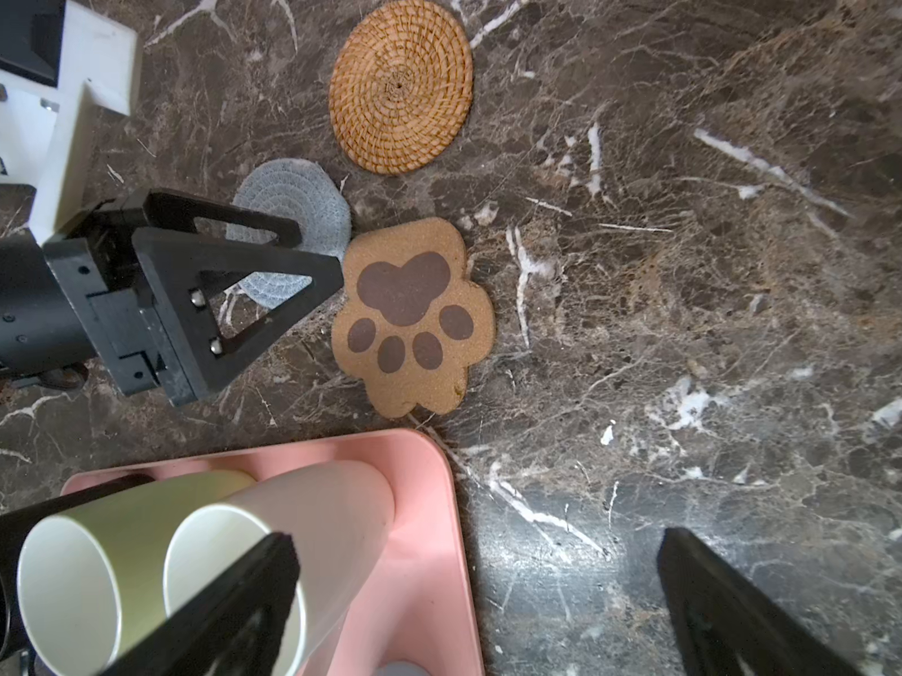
On a round trip from its current spot to the light green mug located at (89, 571) and back, does the gripper's return leg head left in the camera view?
Answer:
No
Placing a thin print of this photo face down on a lightbox and looking down through the paper, which side would the light green mug located at (89, 571) appear on: right or left?
Answer:
Right
